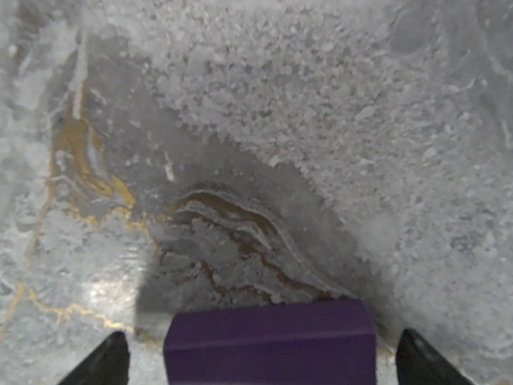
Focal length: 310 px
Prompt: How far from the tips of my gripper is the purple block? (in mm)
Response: ~6mm

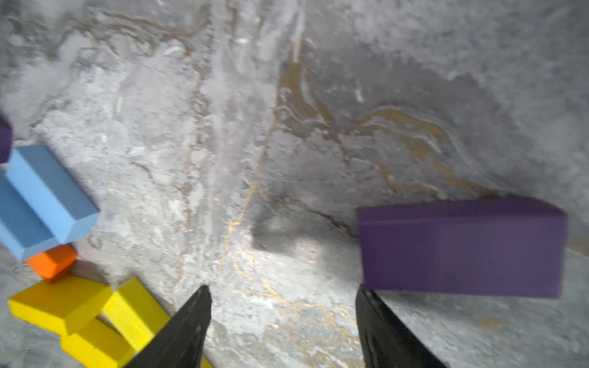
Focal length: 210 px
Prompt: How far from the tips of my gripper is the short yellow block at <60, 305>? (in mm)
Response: ~167mm

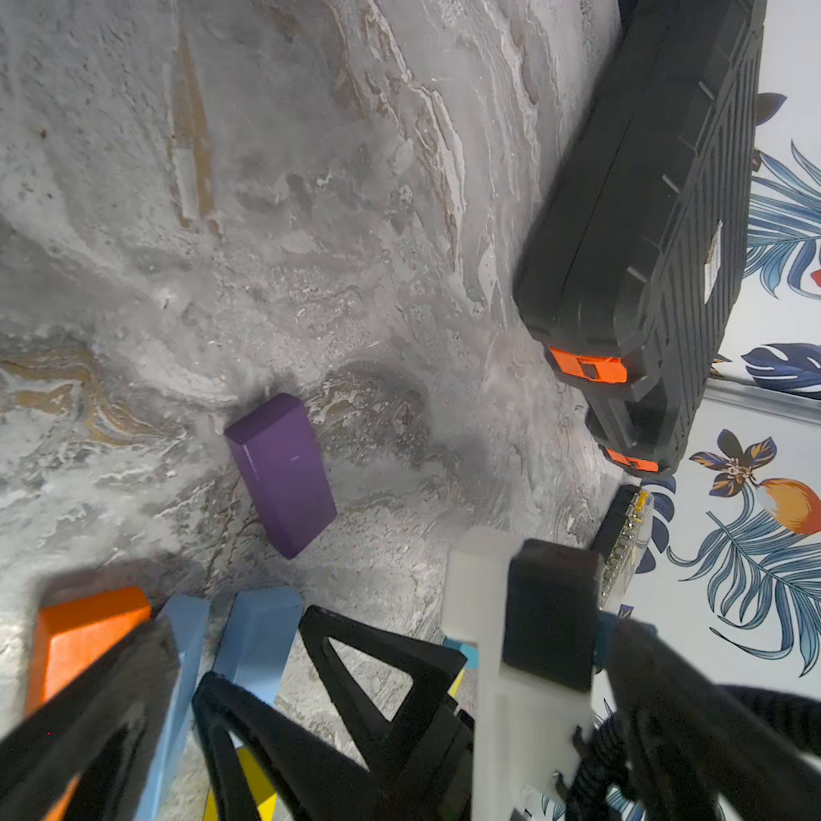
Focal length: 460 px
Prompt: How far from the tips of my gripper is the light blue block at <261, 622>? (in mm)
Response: ~115mm

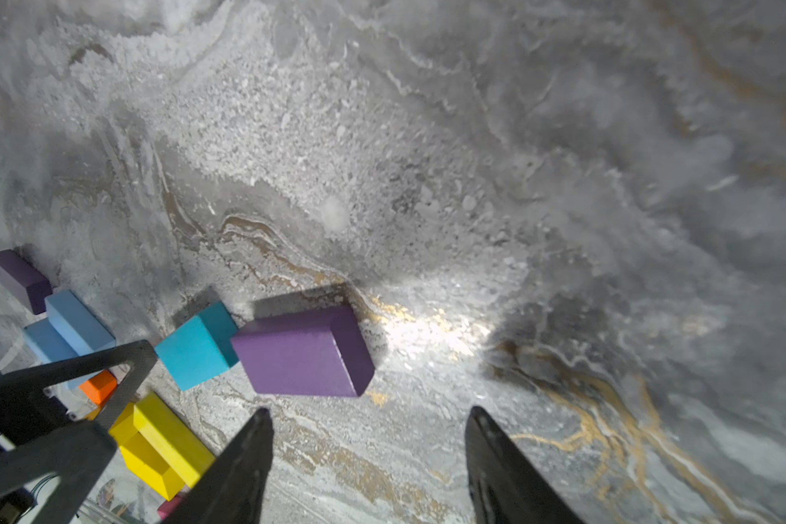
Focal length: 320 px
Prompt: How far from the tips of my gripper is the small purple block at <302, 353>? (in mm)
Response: ~42mm

